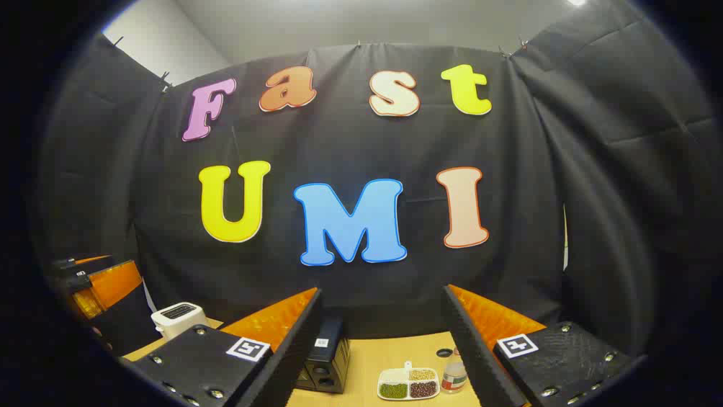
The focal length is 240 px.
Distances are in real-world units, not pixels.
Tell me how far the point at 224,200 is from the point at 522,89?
1251mm

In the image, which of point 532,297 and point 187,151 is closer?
point 532,297

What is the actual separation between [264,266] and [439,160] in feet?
2.285

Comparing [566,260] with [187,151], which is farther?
[187,151]

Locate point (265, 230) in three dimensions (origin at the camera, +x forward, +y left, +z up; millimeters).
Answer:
(694, 311, -99)

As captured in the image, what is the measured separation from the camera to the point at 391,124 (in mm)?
714

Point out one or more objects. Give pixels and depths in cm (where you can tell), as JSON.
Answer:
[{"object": "wooden table", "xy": [413, 355], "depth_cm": 53.9}, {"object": "white toaster", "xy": [178, 319]}, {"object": "black oven", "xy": [328, 361], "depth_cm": 37.2}, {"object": "small bottle", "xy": [453, 373]}]

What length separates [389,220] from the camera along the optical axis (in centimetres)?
68.8

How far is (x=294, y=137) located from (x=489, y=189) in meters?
0.677

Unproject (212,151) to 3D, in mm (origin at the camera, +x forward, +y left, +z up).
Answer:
(712, 564, 211)

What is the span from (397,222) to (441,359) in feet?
1.671

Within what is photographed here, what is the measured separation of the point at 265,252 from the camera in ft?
2.261

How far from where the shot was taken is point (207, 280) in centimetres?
68.5

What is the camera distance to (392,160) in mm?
705

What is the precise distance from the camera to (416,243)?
0.680 meters

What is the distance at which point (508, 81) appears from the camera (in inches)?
27.34

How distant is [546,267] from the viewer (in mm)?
581
